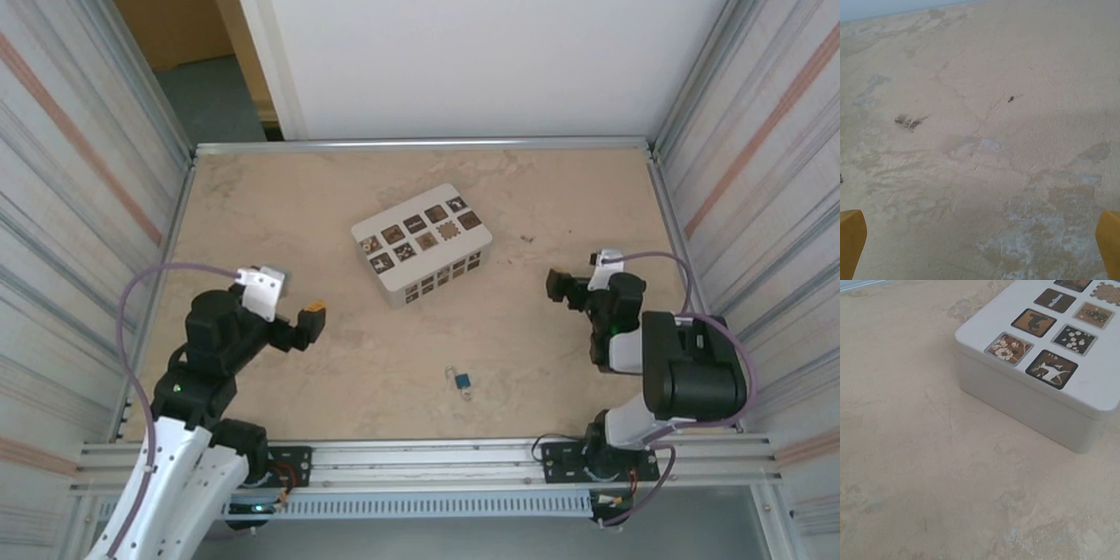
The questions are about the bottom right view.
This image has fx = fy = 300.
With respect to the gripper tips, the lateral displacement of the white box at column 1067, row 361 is 8 centimeters right.
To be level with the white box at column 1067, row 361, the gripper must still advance 21 centimeters.
